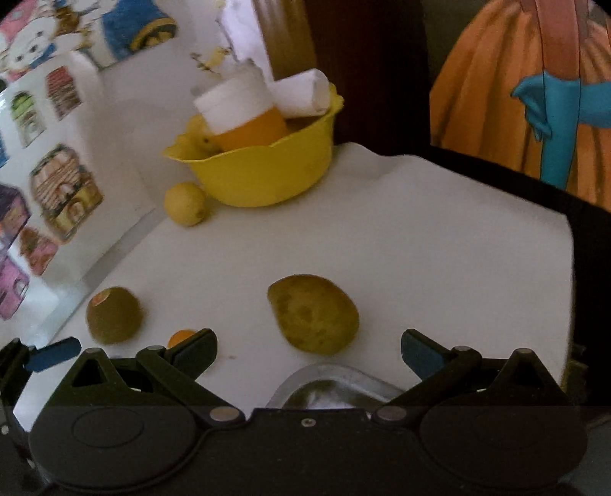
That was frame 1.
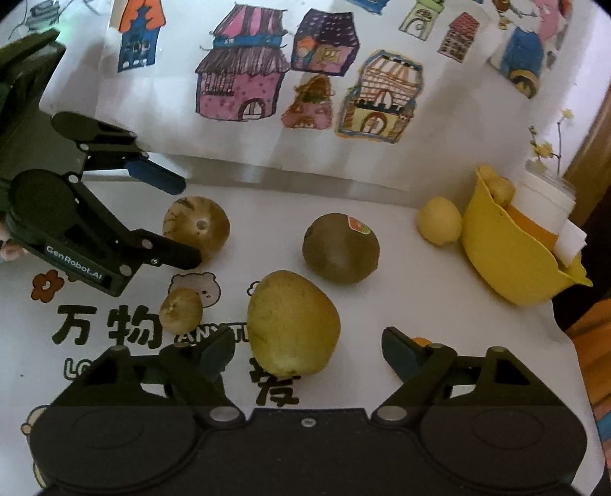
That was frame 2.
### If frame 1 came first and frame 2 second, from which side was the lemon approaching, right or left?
left

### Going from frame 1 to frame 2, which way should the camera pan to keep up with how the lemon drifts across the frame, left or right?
right

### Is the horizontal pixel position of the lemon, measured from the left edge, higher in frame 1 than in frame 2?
no

